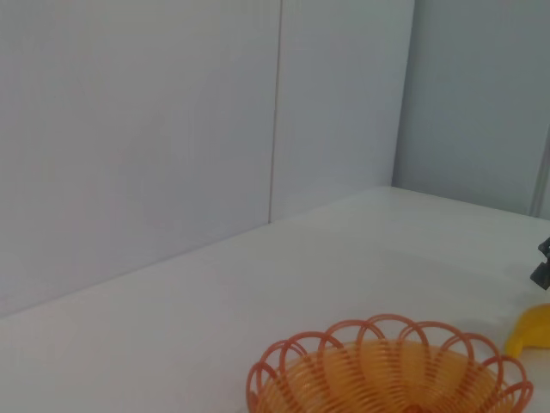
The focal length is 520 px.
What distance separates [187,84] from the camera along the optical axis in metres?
0.528

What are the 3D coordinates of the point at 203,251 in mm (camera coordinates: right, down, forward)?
(-75, 49, 597)

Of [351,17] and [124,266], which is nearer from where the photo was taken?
[124,266]

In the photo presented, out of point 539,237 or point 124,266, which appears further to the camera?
point 539,237

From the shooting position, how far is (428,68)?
88.9 centimetres

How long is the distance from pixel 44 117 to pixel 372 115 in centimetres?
55.2

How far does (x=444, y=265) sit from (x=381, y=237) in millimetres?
97

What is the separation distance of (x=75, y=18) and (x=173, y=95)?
119 mm

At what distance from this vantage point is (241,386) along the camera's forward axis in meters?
0.367

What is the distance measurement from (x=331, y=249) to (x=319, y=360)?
29.6 centimetres

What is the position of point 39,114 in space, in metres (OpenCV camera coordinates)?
(-0.182, -0.075, 0.419)

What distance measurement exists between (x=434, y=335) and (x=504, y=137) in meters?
0.507

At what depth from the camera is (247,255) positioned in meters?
0.593

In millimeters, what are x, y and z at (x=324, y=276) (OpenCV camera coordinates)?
(58, 71, 549)

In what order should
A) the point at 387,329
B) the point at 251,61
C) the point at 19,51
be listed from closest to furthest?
1. the point at 19,51
2. the point at 387,329
3. the point at 251,61

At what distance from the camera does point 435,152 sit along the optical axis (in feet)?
2.990

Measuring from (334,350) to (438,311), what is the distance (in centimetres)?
18.3

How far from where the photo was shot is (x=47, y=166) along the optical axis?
0.435 metres

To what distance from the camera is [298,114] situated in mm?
686

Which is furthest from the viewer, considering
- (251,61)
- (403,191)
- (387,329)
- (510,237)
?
(403,191)

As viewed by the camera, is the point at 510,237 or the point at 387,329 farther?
the point at 510,237

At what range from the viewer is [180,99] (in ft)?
1.723

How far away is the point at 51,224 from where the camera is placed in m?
0.451
